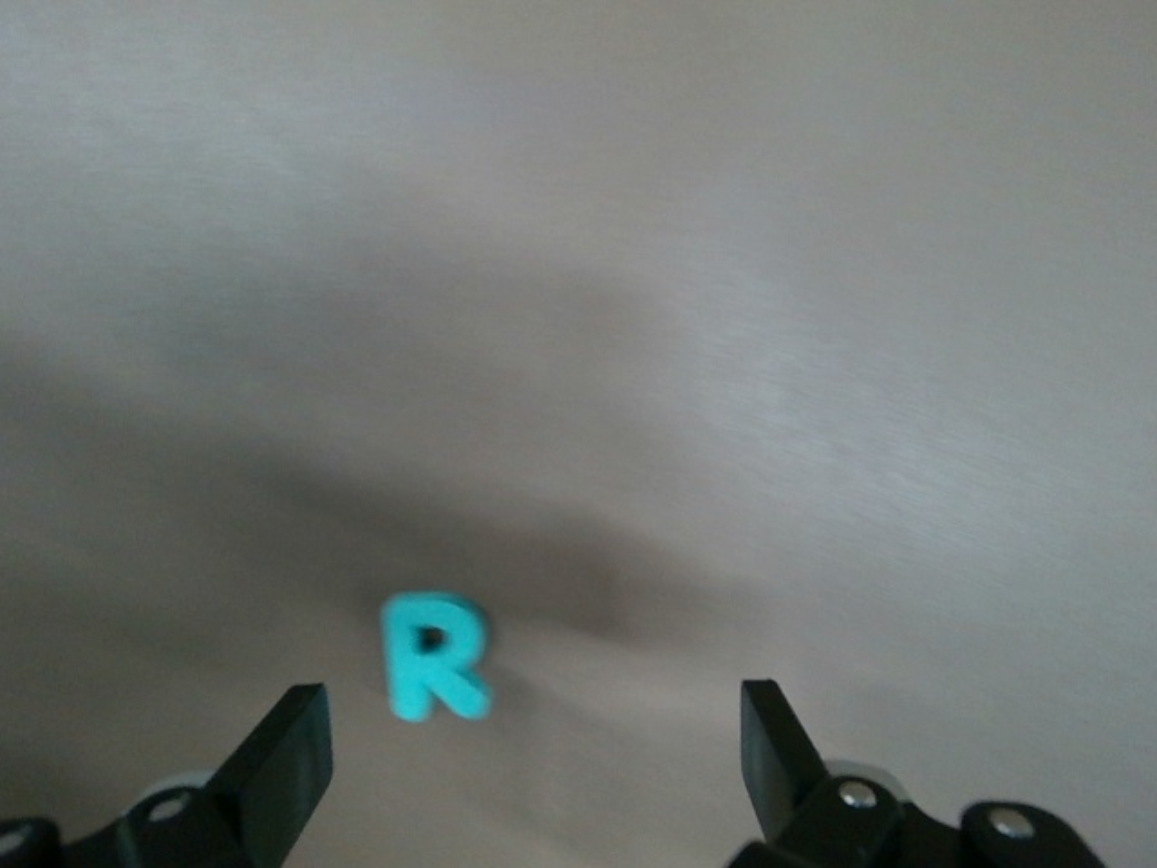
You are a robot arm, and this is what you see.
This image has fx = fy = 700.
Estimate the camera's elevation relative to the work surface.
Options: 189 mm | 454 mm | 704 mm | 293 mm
189 mm

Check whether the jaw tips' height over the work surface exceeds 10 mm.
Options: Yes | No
Yes

